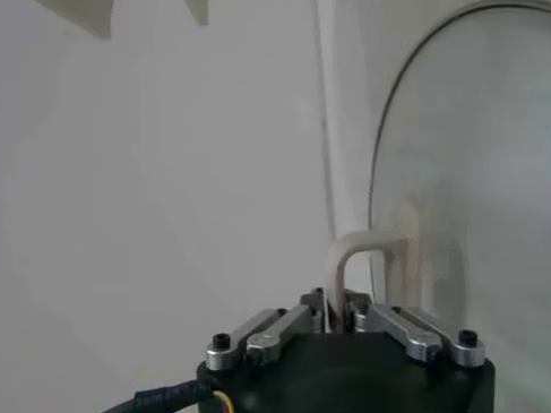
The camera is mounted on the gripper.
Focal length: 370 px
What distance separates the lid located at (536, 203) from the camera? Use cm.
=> 13.0cm
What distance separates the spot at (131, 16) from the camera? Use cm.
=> 48.9cm
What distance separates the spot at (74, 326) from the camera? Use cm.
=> 53.0cm
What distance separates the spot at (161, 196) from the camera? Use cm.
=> 51.6cm
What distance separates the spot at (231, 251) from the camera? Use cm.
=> 52.8cm
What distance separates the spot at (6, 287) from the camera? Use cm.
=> 52.0cm
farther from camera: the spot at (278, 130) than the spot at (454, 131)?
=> yes
